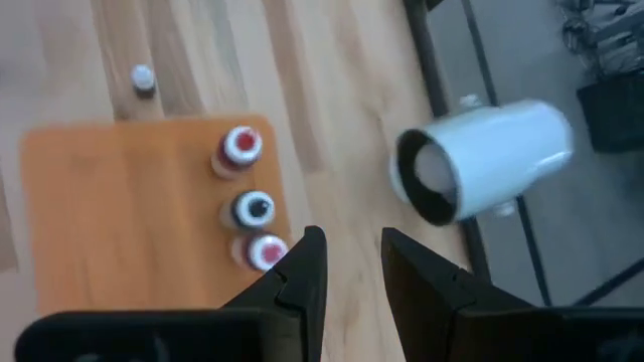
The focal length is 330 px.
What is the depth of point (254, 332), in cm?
3.6
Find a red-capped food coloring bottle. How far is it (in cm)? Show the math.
Pixel: (237, 154)
Edges: (222, 138), (251, 166)
Size in pixels = sqrt((251 - 222)^2 + (166 - 138)^2) = 40 px
Physical size: about 3.2 cm
Distance from the camera = focal length * physical size / size in pixels = 330 * 3.2 / 40 = 26.4 cm
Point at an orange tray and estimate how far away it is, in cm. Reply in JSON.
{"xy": [126, 191], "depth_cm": 30.6}
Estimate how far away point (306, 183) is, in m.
0.385
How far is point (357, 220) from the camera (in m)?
0.407
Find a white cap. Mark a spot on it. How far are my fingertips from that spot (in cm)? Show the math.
Where the fingertips would meet: at (355, 239), depth: about 10.9 cm
White cap: at (267, 247), depth: about 25.3 cm
Forward = object depth - fingertip depth = 25.3 - 10.9 = 14.4 cm
Right of the fingertips: about -5.4 cm
Down from the fingertips: about 3.1 cm
Straight-line distance = sqrt(forward^2 + right^2 + down^2) = sqrt(14.4^2 + (-5.4)^2 + 3.1^2) = 15.7 cm
